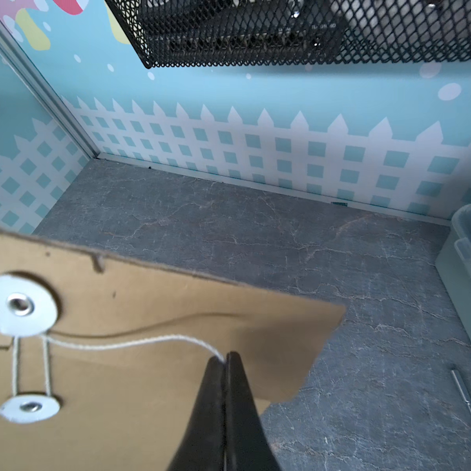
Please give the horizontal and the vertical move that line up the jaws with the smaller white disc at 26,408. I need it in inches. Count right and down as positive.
-3.5, 1.2

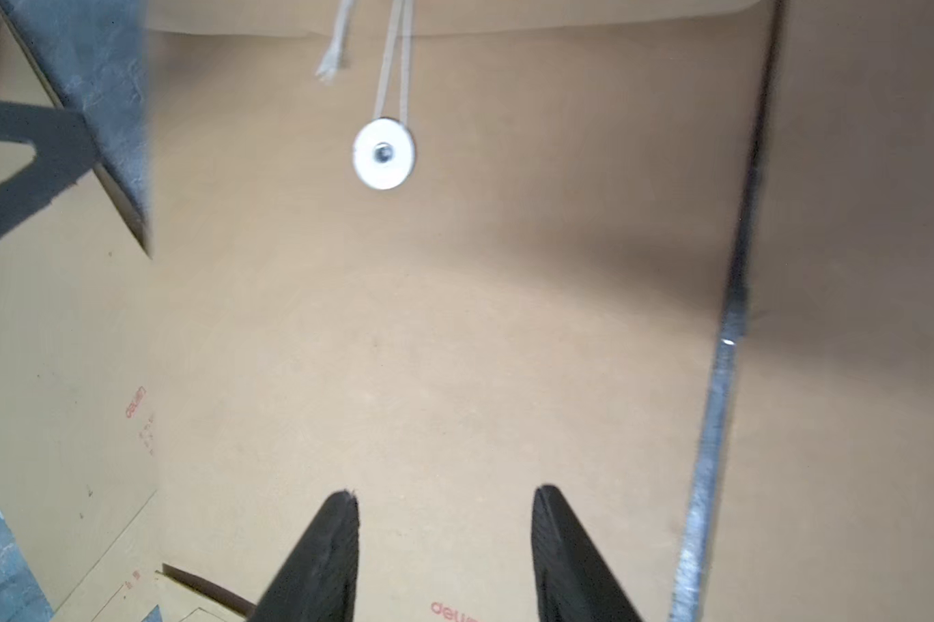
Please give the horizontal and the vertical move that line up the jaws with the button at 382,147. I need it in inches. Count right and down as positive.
-1.0, -1.8

